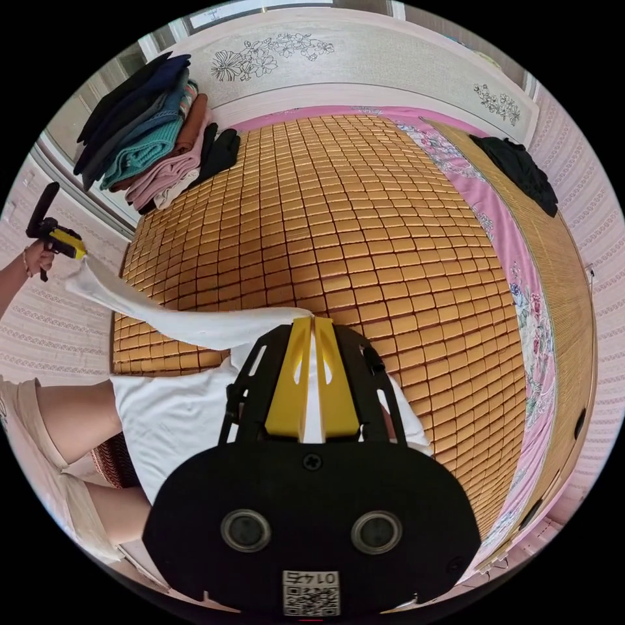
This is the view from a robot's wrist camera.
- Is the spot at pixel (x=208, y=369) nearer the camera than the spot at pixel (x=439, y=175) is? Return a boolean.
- true
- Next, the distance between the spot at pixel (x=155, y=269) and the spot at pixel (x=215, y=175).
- Roughly 11.9 in in a straight line.
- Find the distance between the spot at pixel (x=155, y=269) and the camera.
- It's about 12.5 in away.
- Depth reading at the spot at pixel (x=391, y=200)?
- Looks like 12.1 in.
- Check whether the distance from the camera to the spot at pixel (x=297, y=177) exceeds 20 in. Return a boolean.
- false
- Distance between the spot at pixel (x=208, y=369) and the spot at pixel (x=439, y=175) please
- My estimate is 27.1 in.
